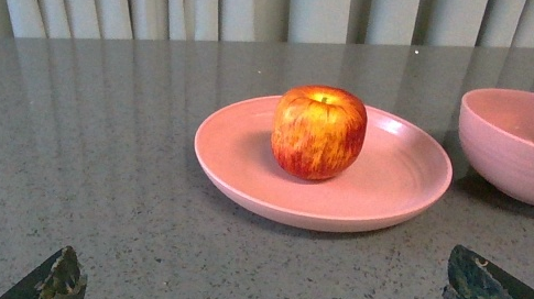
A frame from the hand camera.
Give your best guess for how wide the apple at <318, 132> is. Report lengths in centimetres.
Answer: The true width of the apple at <318, 132> is 6.6 centimetres.
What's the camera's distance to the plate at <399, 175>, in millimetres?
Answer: The plate at <399, 175> is at a depth of 346 millimetres.
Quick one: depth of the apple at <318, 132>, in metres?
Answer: The apple at <318, 132> appears at a camera distance of 0.302 metres.
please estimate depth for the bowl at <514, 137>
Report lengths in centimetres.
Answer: Measured from the camera, the bowl at <514, 137> is 28.0 centimetres away.
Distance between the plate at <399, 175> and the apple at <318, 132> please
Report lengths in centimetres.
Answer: Between the plate at <399, 175> and the apple at <318, 132>, the distance is 9.2 centimetres.
